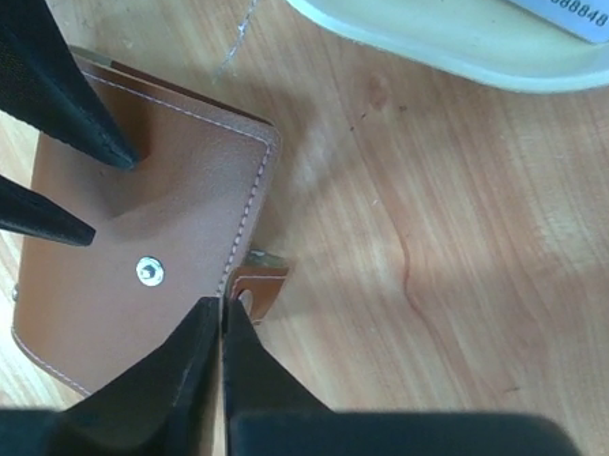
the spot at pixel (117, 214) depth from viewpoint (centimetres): 17.0
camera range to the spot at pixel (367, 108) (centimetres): 16.8
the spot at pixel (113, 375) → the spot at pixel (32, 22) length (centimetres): 11.2
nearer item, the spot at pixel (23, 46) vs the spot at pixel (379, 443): spot at pixel (379, 443)
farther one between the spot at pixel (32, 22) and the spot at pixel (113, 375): spot at pixel (113, 375)
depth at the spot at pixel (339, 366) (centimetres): 19.3
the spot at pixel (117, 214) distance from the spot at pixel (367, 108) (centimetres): 7.9
